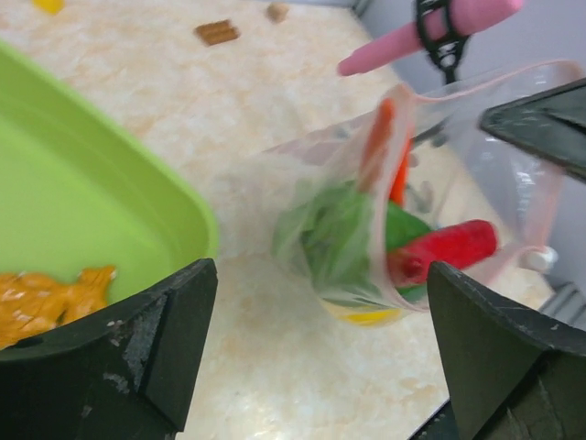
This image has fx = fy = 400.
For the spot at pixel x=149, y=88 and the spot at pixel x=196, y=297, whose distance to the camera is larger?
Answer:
That's the spot at pixel x=149, y=88.
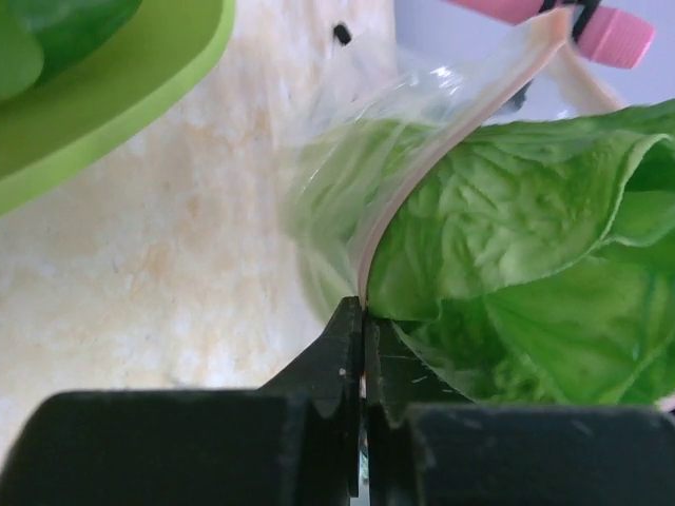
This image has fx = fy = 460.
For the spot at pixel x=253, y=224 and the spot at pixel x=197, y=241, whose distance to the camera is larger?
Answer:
That's the spot at pixel x=253, y=224.
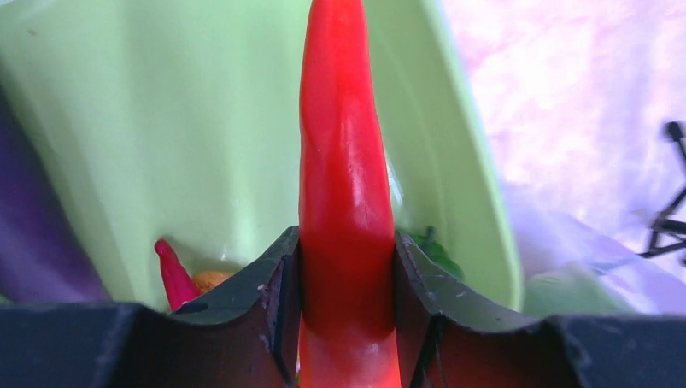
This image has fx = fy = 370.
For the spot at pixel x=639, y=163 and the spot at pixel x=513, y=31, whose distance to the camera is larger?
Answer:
That's the spot at pixel x=639, y=163.
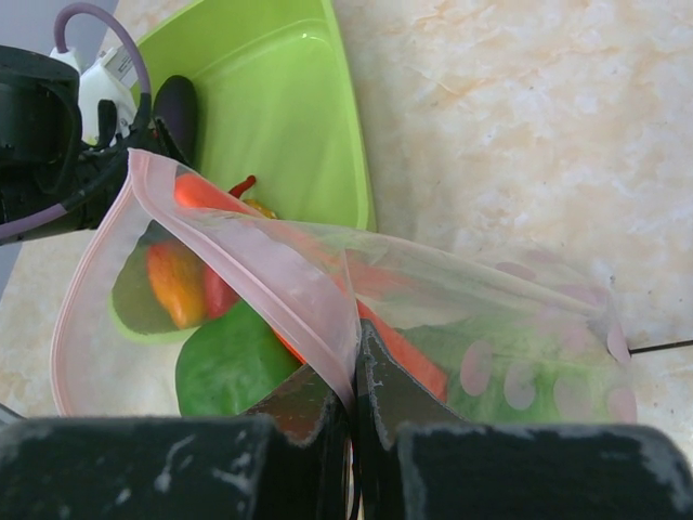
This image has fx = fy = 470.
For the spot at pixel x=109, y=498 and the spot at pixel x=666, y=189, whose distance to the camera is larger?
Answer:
That's the spot at pixel x=666, y=189.
